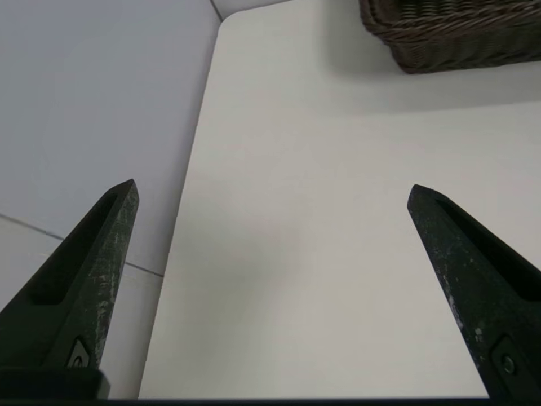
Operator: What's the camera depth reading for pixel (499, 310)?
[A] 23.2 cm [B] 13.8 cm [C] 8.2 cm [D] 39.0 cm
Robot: [C]
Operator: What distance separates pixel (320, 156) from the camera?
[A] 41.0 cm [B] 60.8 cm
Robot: [A]
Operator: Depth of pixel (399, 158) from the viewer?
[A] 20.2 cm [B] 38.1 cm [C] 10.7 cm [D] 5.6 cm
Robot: [B]
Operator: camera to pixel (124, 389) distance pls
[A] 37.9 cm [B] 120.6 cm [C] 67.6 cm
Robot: [A]
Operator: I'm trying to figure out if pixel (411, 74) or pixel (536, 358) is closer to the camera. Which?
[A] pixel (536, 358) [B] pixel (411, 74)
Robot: [A]
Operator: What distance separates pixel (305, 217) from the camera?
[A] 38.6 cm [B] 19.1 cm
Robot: [A]
